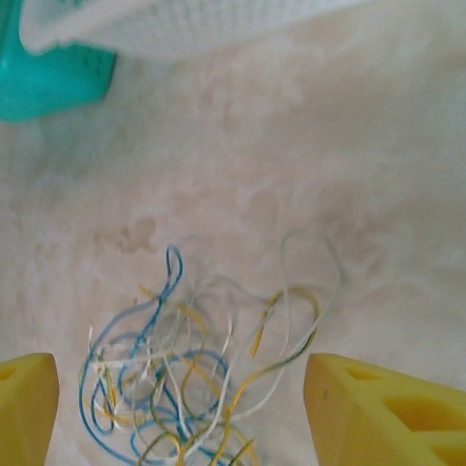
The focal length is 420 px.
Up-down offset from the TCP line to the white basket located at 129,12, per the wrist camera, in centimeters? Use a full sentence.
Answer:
According to the wrist camera, the white basket located at 129,12 sits relative to the claw's center line at 7.5 cm up.
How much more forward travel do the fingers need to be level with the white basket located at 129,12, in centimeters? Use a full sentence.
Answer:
The forward offset of the white basket located at 129,12 from the gripper's fingertips along the gripper's axis is 14.2 cm.
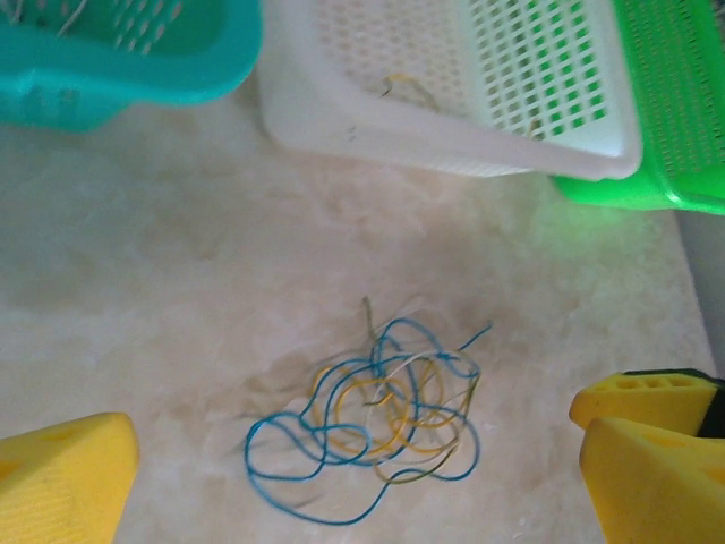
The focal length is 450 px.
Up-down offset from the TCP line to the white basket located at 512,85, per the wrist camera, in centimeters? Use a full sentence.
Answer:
According to the wrist camera, the white basket located at 512,85 sits relative to the claw's center line at 5.4 cm up.
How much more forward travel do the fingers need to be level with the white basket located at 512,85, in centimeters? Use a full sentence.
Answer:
The forward offset of the white basket located at 512,85 from the gripper's fingertips along the gripper's axis is 30.9 cm.
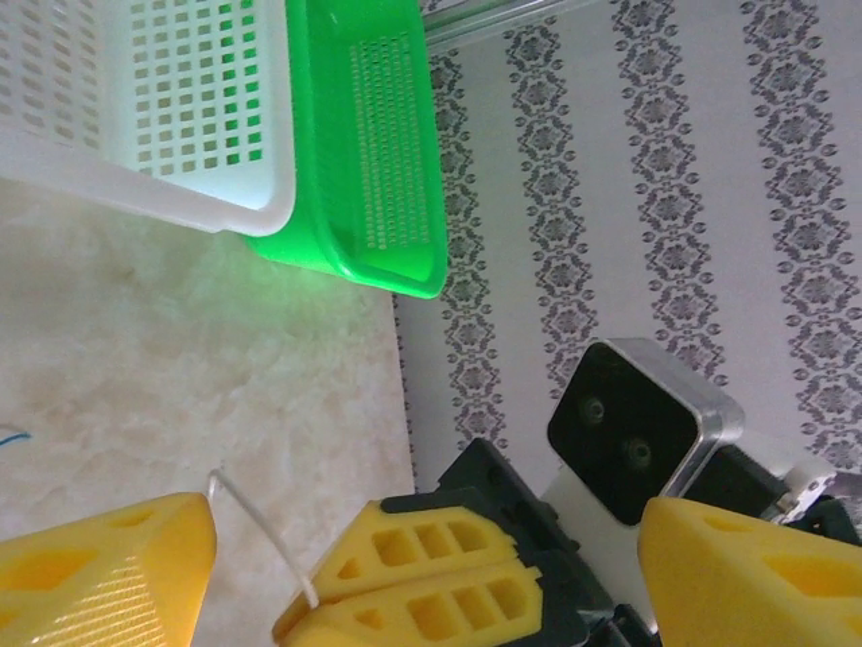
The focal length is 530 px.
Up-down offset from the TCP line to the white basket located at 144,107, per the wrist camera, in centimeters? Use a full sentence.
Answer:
According to the wrist camera, the white basket located at 144,107 sits relative to the claw's center line at 5.3 cm up.
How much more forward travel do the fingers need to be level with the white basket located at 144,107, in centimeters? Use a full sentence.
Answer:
The forward offset of the white basket located at 144,107 from the gripper's fingertips along the gripper's axis is 27.0 cm.
